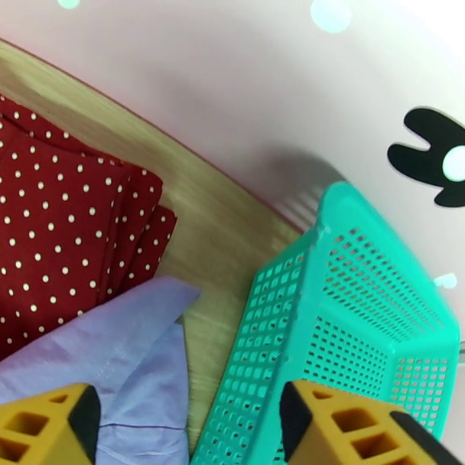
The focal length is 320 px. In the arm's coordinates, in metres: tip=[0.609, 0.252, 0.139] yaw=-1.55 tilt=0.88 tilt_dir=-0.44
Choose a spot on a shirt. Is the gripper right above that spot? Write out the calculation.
Shirt: at (122, 359)
Where the gripper would land: (110, 368)
Offset right in the picture ≈ 0.009 m
Offset up in the picture ≈ 0.006 m
Picture right, in the arm's axes = (cos(yaw), sin(yaw)) = (cos(-1.55), sin(-1.55)) = (0.021, -1.000)
Picture up, in the arm's axes = (-sin(yaw), cos(yaw)) = (1.000, 0.021)
Move = offset right × picture right + offset up × picture up = 0.009 × (0.021, -1.000) + 0.006 × (1.000, 0.021) = (0.006, -0.009) m
Target = tip + move = (0.609, 0.252) + (0.006, -0.009) = (0.615, 0.243) m
Distance to move = √(0.006² + (-0.009)²) = 0.011 m
Lined up (within 0.02 m)? 0.011 < 0.02, so yes
